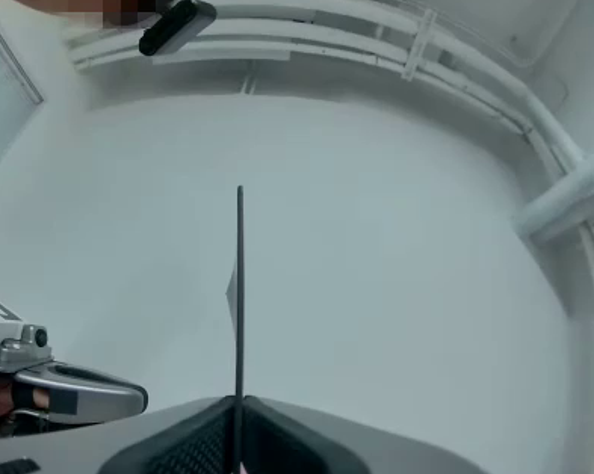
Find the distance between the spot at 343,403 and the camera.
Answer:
Its depth is about 57 cm.
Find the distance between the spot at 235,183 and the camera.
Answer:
Its depth is about 86 cm.
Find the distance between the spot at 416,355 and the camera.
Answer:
Its depth is about 68 cm.
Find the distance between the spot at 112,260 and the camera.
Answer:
Its depth is about 64 cm.
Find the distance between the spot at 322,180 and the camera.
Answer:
Its depth is about 93 cm.
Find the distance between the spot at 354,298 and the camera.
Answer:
Its depth is about 73 cm.
